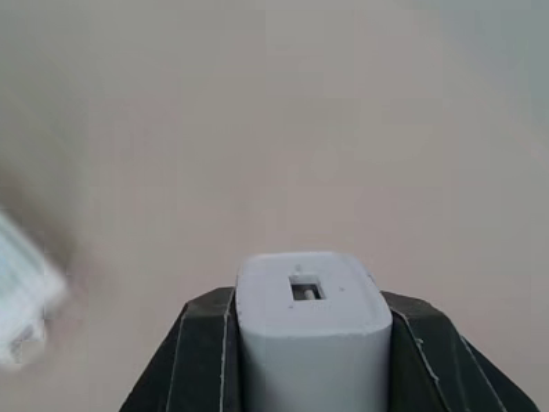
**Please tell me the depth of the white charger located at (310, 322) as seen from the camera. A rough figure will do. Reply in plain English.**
Depth: 3 inches.

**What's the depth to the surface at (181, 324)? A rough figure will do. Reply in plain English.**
3 inches or so.

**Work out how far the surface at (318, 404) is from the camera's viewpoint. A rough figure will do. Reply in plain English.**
That's 3 inches.

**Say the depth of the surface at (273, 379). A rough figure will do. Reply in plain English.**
About 3 inches.

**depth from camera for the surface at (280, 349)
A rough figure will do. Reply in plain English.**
Around 3 inches.

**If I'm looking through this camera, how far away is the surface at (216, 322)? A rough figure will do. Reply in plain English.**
Maybe 3 inches.

